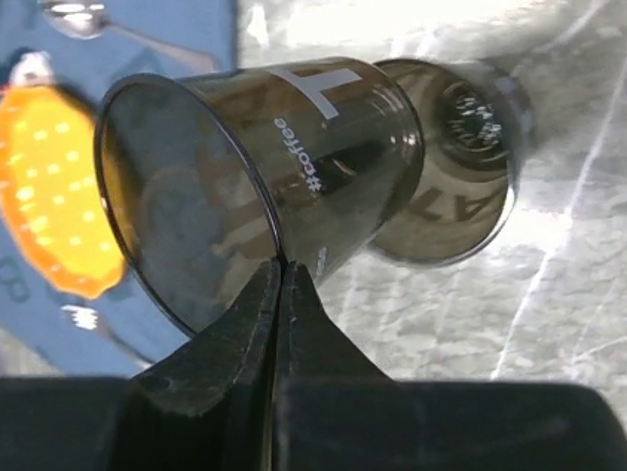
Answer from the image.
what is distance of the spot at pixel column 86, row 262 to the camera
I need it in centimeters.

About 54.5 cm

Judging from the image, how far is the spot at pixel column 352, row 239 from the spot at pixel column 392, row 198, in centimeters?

About 3.0 cm

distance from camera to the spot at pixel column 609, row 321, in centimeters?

About 31.2 cm

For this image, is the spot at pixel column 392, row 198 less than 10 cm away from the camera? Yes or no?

No

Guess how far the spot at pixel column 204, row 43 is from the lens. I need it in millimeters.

About 392 mm

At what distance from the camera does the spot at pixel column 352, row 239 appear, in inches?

About 7.2 in

